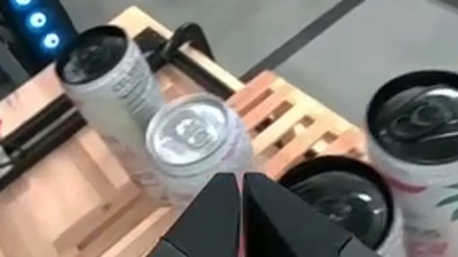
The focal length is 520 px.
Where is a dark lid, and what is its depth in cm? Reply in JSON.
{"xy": [431, 106], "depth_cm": 23.6}
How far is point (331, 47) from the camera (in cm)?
188.9
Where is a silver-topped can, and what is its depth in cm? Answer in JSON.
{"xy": [198, 140], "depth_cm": 31.2}
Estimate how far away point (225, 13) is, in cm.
222.0
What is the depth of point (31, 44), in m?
2.173
